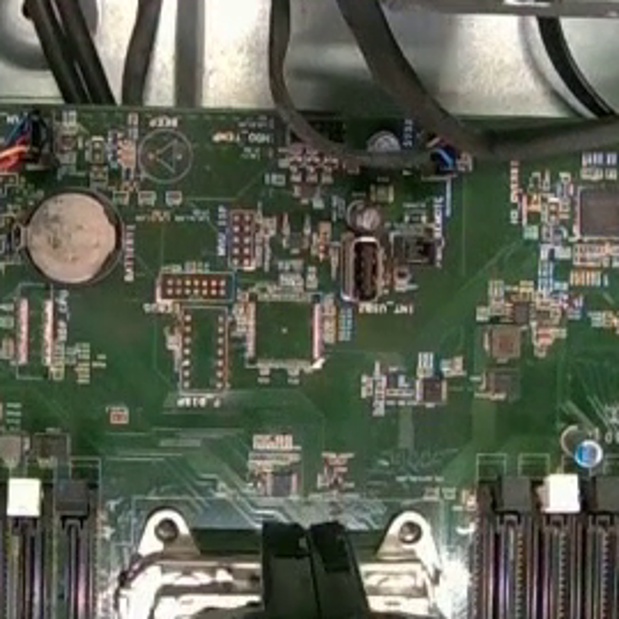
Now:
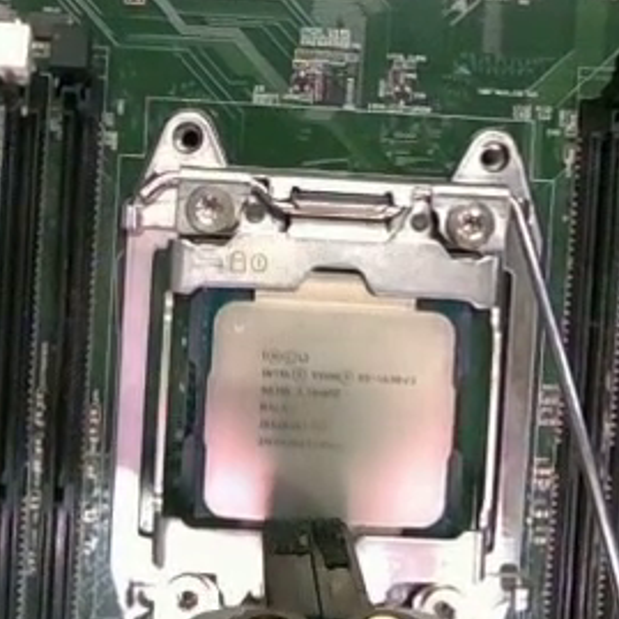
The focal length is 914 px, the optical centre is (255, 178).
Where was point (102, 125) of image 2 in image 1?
[97, 524]
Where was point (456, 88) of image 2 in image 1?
[378, 477]
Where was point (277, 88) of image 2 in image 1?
[236, 485]
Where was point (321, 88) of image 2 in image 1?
[270, 483]
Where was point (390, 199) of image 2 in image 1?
hidden
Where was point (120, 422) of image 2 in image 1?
out of view
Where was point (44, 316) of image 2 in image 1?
out of view
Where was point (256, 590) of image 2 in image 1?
out of view
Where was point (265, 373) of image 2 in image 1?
out of view
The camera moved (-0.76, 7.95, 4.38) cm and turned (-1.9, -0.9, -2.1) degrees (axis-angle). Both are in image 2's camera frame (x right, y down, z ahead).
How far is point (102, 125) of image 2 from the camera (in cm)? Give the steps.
Same point in image 1: (97, 524)
Lens distortion: small
Corrected for the turn = (97, 524) rotated by (1.9, 0.9, 2.1) degrees = (102, 483)
Shift in y = 483 - 125 = 358 px
Pixels from centre = 483 - 178 = 305 px
Depth = (focal length * move down - pixels from centre * move ahead) / shift = (914 * 7.95 - 305 * 4.38) / 358 = (7266.3 - 1335.9) / 358 = 5930.4 / 358 = 16.6 cm
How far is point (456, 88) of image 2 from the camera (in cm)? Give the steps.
Same point in image 1: (378, 477)
Lens distortion: small
Corrected for the turn = (378, 477) rotated by (1.9, 0.9, 2.1) degrees = (381, 449)
Shift in y = 449 - 88 = 361 px
Pixels from centre = 449 - 178 = 271 px
Depth = (focal length * move down - pixels from centre * move ahead) / shift = (914 * 7.95 - 271 * 4.38) / 361 = (7266.3 - 1186.98) / 361 = 6079.32 / 361 = 16.8 cm
